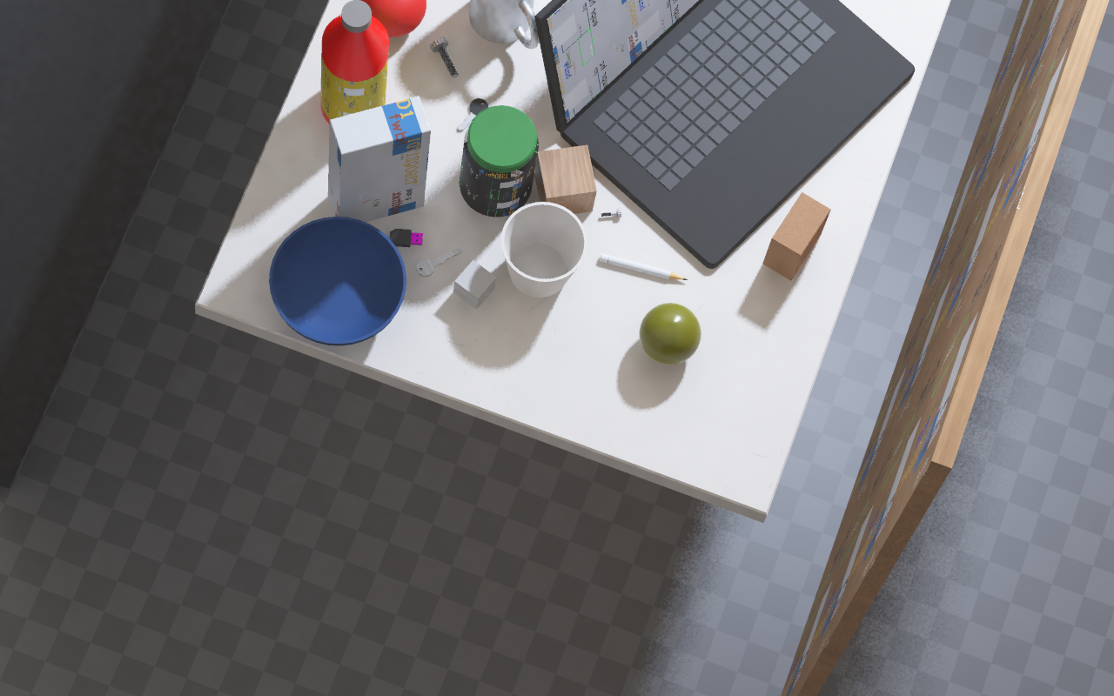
Question: Find which of the key at (x=432, y=264) and pixel (x=335, y=598) lies farther from the camera.
Answer: pixel (x=335, y=598)

Question: Find which of the pen at (x=640, y=267) and pixel (x=879, y=236) lies farther from the camera.
Answer: pixel (x=879, y=236)

Question: Find which of pixel (x=862, y=275) and the cube at (x=474, y=284) lies farther from the camera.
Answer: pixel (x=862, y=275)

